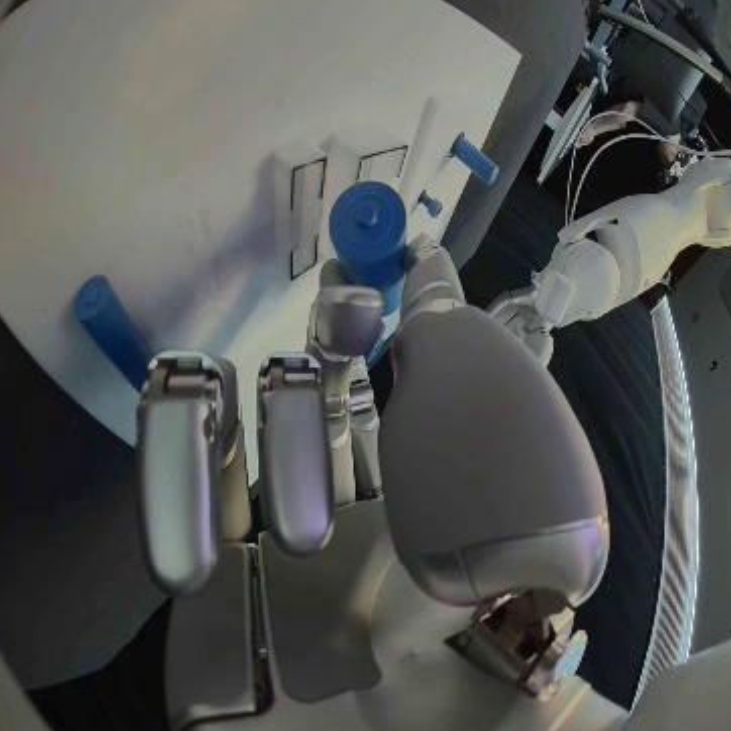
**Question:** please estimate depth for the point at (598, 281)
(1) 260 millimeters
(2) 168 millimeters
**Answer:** 1

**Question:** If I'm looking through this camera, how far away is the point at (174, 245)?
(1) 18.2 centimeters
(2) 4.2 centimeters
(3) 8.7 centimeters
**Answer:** 3

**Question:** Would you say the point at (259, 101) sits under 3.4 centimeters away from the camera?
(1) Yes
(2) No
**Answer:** 2

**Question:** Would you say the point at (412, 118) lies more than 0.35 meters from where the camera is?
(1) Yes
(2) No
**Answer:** 2

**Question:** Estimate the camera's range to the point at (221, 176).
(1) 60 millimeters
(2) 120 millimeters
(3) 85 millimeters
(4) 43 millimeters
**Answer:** 3

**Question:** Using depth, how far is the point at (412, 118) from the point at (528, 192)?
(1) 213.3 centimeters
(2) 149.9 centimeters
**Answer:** 1

